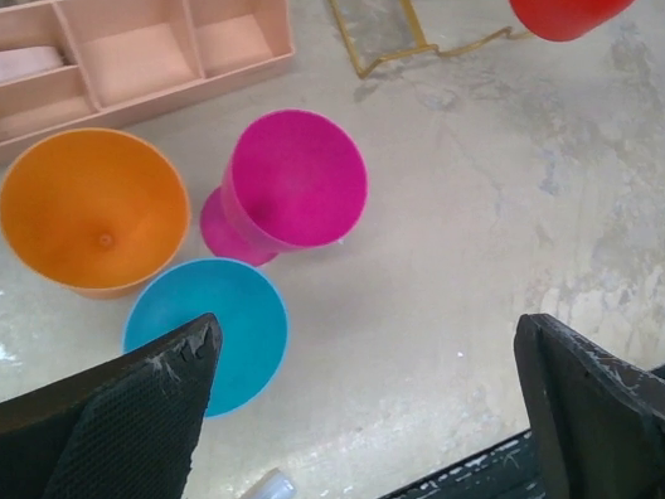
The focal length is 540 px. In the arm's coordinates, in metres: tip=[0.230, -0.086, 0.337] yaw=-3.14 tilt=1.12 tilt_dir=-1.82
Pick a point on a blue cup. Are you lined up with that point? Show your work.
Blue cup: pixel (215, 285)
Going straight down, the gripper lands at: (235, 343)
Offset right in the image ≈ -0.016 m
Offset up in the image ≈ 0.033 m
Image right, in the arm's axes = (cos(yaw), sin(yaw)) = (cos(-3.14), sin(-3.14)) = (-1.000, -0.002)
Image up, in the arm's axes = (-sin(yaw), cos(yaw)) = (0.002, -1.000)
Move = offset right * image right + offset up * image up = -0.016 * (-1.000, -0.002) + 0.033 * (0.002, -1.000) = (0.016, -0.033) m
Target = tip + move = (0.230, -0.086) + (0.016, -0.033) = (0.246, -0.119) m
Distance to move = sqrt(0.016^2 + (-0.033)^2) = 0.037 m
Lined up (within 0.02 m)? 0.037 >= 0.02, so no
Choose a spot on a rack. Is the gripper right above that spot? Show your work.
Rack: pixel (170, 38)
Going straight down, the gripper lands at: (235, 343)
Offset right in the image ≈ -0.055 m
Offset up in the image ≈ 0.239 m
Image right, in the arm's axes = (cos(yaw), sin(yaw)) = (cos(-3.14), sin(-3.14)) = (-1.000, -0.002)
Image up, in the arm's axes = (-sin(yaw), cos(yaw)) = (0.002, -1.000)
Move = offset right * image right + offset up * image up = -0.055 * (-1.000, -0.002) + 0.239 * (0.002, -1.000) = (0.055, -0.239) m
Target = tip + move = (0.230, -0.086) + (0.055, -0.239) = (0.285, -0.325) m
Distance to move = sqrt(0.055^2 + (-0.239)^2) = 0.245 m
Lined up (within 0.02 m)? 0.245 >= 0.02, so no
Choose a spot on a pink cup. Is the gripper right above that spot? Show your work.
Pink cup: pixel (286, 203)
Going straight down, the gripper lands at: (235, 343)
Offset right in the image ≈ 0.037 m
Offset up in the image ≈ 0.105 m
Image right, in the arm's axes = (cos(yaw), sin(yaw)) = (cos(-3.14), sin(-3.14)) = (-1.000, -0.002)
Image up, in the arm's axes = (-sin(yaw), cos(yaw)) = (0.002, -1.000)
Move = offset right * image right + offset up * image up = 0.037 * (-1.000, -0.002) + 0.105 * (0.002, -1.000) = (-0.037, -0.105) m
Target = tip + move = (0.230, -0.086) + (-0.037, -0.105) = (0.193, -0.191) m
Distance to move = sqrt((-0.037)^2 + (-0.105)^2) = 0.111 m
Lined up (within 0.02 m)? 0.111 >= 0.02, so no
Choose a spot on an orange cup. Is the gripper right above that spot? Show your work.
Orange cup: pixel (93, 195)
Going straight down, the gripper lands at: (235, 343)
Offset right in the image ≈ -0.088 m
Offset up in the image ≈ 0.087 m
Image right, in the arm's axes = (cos(yaw), sin(yaw)) = (cos(-3.14), sin(-3.14)) = (-1.000, -0.002)
Image up, in the arm's axes = (-sin(yaw), cos(yaw)) = (0.002, -1.000)
Move = offset right * image right + offset up * image up = -0.088 * (-1.000, -0.002) + 0.087 * (0.002, -1.000) = (0.088, -0.087) m
Target = tip + move = (0.230, -0.086) + (0.088, -0.087) = (0.318, -0.173) m
Distance to move = sqrt(0.088^2 + (-0.087)^2) = 0.124 m
Lined up (within 0.02 m)? 0.124 >= 0.02, so no
